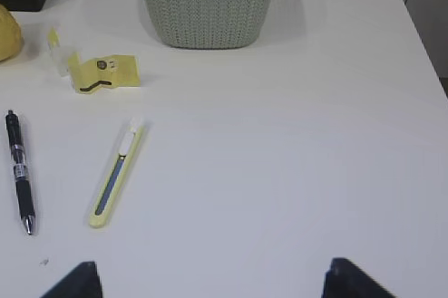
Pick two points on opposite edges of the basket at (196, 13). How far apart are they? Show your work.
Actual size ≈ 12.9 cm
Opposite edges: (150, 14), (266, 14)
Size in the image = 266 - 150 = 116 px
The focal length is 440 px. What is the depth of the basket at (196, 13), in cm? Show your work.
Depth = focal length · actual size / size in the image = 440 · 12.9 / 116 = 48.9 cm
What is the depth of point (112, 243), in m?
0.37
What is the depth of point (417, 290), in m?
0.35
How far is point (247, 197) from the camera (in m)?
0.40
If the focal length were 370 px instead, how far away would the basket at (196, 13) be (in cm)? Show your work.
Depth = focal length · actual size / size in the image = 370 · 12.9 / 116 = 41.1 cm
